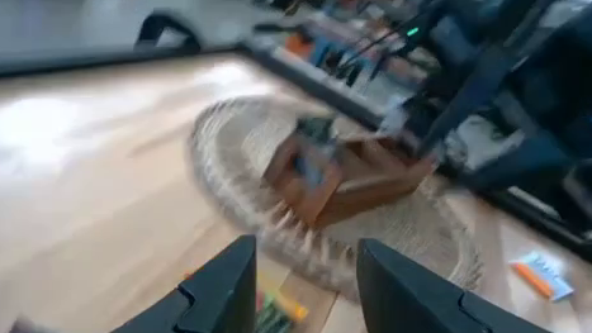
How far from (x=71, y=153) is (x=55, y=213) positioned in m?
0.08

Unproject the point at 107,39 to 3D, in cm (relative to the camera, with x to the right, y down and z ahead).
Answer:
(-130.3, -87.1, 280.5)

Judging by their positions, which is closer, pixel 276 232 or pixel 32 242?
pixel 32 242

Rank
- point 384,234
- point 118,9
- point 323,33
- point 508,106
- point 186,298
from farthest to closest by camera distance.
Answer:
point 118,9, point 323,33, point 384,234, point 508,106, point 186,298

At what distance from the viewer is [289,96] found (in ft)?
2.34

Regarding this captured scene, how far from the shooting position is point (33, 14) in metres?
2.67

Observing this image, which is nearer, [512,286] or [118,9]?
[512,286]

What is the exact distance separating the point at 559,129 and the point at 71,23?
10.537 feet

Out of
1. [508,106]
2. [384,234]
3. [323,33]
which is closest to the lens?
[508,106]

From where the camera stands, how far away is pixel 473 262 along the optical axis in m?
0.47

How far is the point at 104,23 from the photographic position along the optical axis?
3.04 meters

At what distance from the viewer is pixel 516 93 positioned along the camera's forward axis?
0.933 ft

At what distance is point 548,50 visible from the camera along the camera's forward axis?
0.885ft

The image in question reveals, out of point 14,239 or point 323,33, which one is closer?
point 14,239

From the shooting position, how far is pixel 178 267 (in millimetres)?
282

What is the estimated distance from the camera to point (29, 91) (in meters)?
0.39

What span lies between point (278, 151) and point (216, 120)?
0.14m

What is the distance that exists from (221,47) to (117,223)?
52.1 cm

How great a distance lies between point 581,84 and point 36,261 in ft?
1.14

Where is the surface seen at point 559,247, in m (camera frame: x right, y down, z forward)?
(0.412, 0.128, 0.649)

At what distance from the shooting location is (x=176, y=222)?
322 millimetres

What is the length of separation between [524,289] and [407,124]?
329mm

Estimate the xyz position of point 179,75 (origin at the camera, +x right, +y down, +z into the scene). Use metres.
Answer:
(-0.166, -0.129, 0.583)
